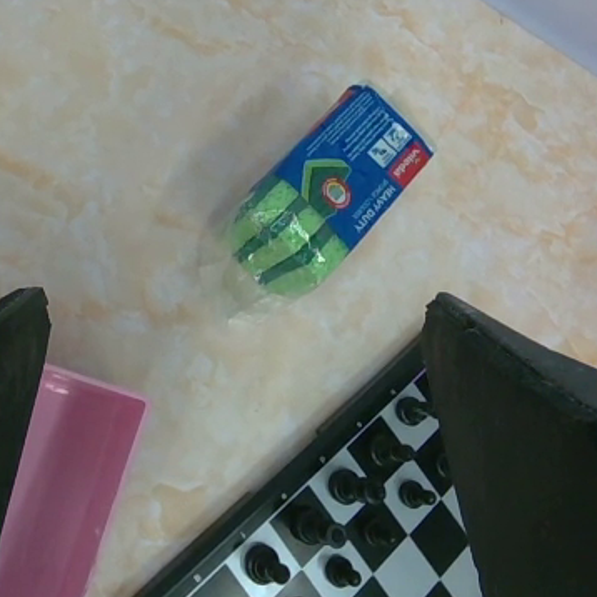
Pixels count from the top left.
left/right shift for the pink tray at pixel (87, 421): 3.1 inches left
the board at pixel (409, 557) fingertip range: 12.1 inches
forward gap from the jaw tips along the approach axis to the pink tray: 2.6 inches
